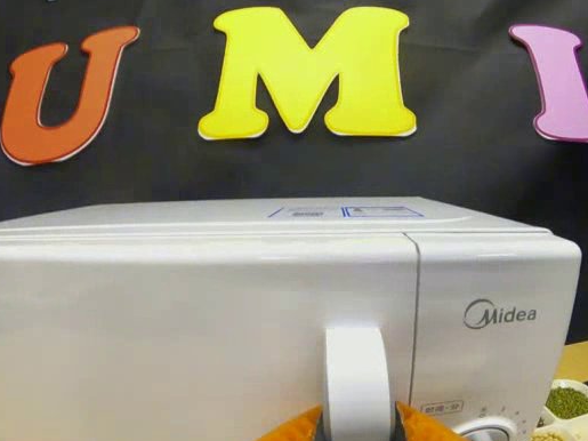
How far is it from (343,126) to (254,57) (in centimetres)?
20.0

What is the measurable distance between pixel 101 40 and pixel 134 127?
9.23 inches

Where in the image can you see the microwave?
[154,337]

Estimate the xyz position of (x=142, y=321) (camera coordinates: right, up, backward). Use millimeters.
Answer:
(-58, -40, -124)

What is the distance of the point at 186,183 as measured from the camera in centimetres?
55.2

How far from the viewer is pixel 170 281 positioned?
121 millimetres

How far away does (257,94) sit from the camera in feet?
1.798

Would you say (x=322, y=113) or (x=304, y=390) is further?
(x=322, y=113)

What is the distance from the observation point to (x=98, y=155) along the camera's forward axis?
21.43 inches

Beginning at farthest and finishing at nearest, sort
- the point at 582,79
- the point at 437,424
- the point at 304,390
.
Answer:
the point at 582,79
the point at 304,390
the point at 437,424

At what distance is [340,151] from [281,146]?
0.090 m

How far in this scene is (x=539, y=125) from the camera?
50.0 centimetres

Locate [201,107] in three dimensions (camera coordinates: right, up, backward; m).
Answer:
(-0.153, 0.203, -0.548)

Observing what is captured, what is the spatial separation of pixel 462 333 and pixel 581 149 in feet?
1.980

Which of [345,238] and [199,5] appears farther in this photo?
[199,5]

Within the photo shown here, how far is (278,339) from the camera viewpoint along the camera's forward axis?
0.397ft

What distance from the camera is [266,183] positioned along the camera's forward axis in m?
0.551

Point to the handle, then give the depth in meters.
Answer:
[356, 406], 0.095 meters

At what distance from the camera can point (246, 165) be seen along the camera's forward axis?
1.809 feet
